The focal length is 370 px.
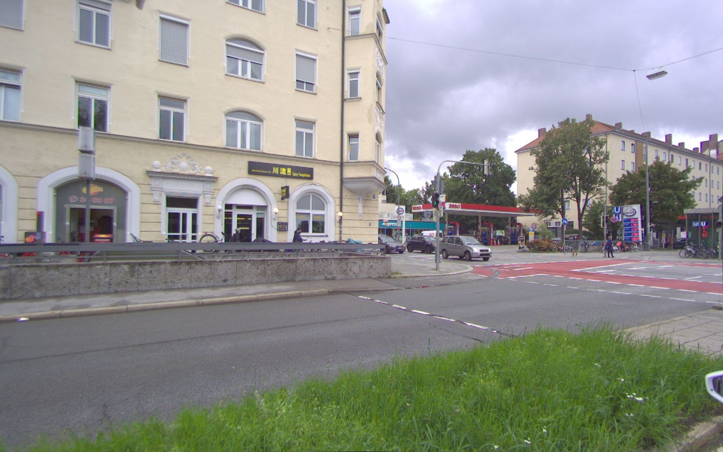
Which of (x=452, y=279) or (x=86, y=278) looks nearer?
(x=86, y=278)

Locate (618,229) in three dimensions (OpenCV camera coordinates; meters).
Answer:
(29.24, 0.08, 42.56)

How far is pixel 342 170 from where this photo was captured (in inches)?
840

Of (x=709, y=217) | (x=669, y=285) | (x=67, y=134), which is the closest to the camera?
(x=669, y=285)

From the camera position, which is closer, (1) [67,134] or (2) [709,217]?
(1) [67,134]

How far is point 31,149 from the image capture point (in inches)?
570

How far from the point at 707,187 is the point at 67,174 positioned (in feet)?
329

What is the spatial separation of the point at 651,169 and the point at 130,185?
5270 centimetres

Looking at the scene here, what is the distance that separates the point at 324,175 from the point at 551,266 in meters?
12.4

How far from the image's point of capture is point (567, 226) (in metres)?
56.2

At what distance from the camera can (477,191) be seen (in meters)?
73.0

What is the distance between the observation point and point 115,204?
53.1 feet

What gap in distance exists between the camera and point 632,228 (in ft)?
136

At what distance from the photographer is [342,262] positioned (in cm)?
1206

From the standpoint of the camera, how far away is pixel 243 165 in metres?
18.6

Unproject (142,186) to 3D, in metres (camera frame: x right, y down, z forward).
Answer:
(-9.78, -1.80, 16.36)

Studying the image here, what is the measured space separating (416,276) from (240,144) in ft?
39.7

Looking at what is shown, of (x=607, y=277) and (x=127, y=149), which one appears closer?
(x=607, y=277)

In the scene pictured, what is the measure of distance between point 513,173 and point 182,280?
243 feet

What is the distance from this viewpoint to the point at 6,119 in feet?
46.0

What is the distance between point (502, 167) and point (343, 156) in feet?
197

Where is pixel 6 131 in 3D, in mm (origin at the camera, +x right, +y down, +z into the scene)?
(-13616, -3545, 14094)

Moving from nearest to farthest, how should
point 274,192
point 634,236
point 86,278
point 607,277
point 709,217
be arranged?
1. point 86,278
2. point 607,277
3. point 274,192
4. point 709,217
5. point 634,236
